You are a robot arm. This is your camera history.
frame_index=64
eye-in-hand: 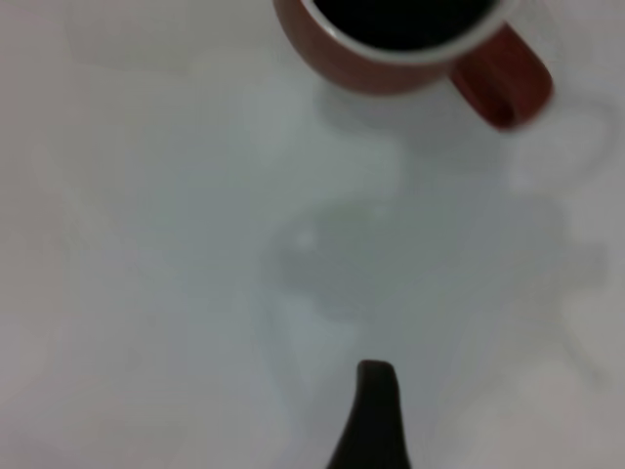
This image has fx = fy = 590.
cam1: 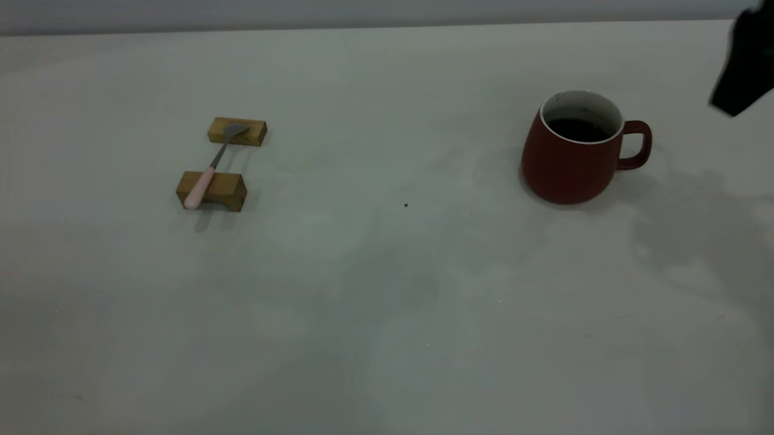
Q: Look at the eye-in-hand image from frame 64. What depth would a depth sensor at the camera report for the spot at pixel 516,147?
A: Approximately 28.8 cm.
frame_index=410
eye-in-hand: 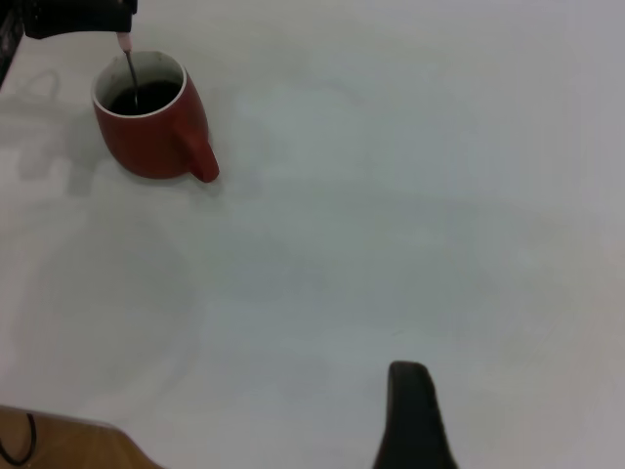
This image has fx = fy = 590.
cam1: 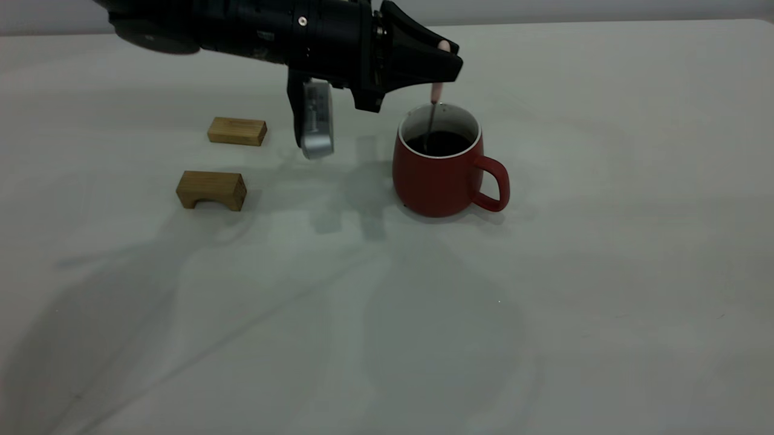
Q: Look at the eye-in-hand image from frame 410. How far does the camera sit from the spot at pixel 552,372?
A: Approximately 48.2 cm.
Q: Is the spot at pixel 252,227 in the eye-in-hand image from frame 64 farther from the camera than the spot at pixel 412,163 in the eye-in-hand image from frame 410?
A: No.
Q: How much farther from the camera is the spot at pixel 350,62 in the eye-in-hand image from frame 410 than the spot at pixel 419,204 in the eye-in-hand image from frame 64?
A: 36.0 cm.
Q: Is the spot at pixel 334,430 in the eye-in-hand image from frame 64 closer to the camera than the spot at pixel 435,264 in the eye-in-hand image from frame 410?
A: Yes.
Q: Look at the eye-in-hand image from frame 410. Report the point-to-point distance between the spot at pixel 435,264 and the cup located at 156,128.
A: Approximately 27.2 cm.
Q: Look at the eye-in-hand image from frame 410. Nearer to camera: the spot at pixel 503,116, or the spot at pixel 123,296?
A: The spot at pixel 123,296.
